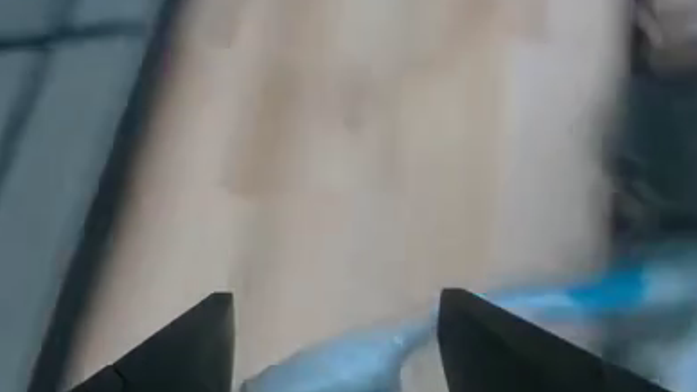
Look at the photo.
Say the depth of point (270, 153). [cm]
34.7cm

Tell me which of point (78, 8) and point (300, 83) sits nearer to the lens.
point (300, 83)

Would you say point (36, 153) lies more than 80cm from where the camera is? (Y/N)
Y

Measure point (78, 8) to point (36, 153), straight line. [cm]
60.4cm

